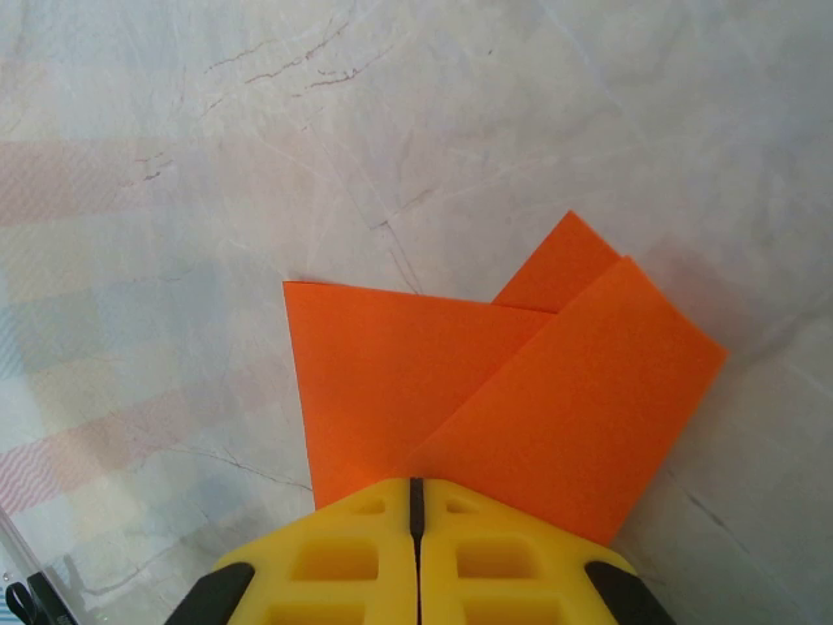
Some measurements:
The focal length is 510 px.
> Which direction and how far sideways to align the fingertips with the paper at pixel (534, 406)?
0.016 metres to the right.
